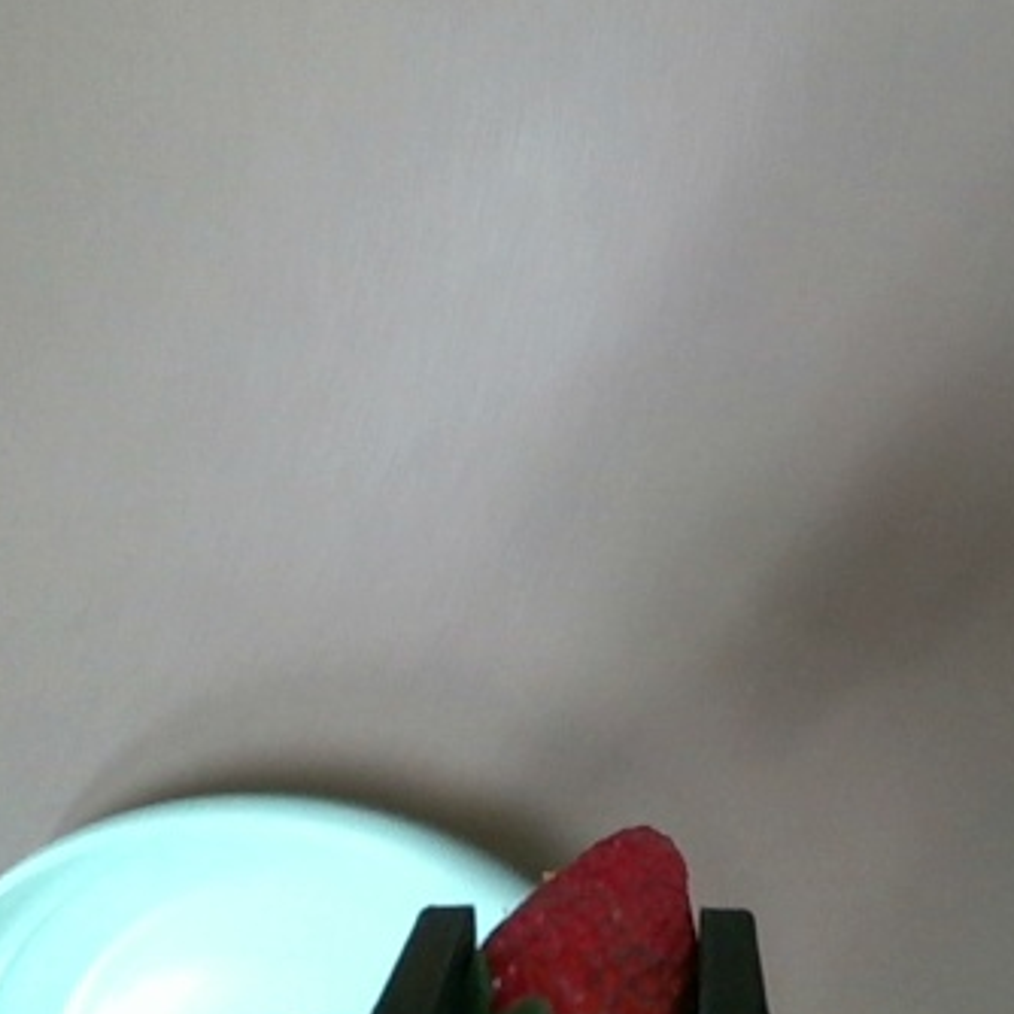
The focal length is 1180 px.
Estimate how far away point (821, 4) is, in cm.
25.0
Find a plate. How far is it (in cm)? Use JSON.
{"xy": [192, 930], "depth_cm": 28.8}
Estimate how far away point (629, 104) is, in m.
0.26
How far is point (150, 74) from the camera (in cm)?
25.6
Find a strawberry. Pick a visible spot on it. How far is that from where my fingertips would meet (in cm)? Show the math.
Where the fingertips would meet: pixel (582, 977), depth: about 16.4 cm
Strawberry: pixel (581, 982), depth: about 13.7 cm
Ahead = object depth - fingertip depth = 13.7 - 16.4 = -2.7 cm
Right of the fingertips: about 0.2 cm
Down from the fingertips: about -1.0 cm
Distance = sqrt(ahead^2 + right^2 + down^2) = sqrt((-2.7)^2 + 0.2^2 + (-1.0)^2) = 2.9 cm
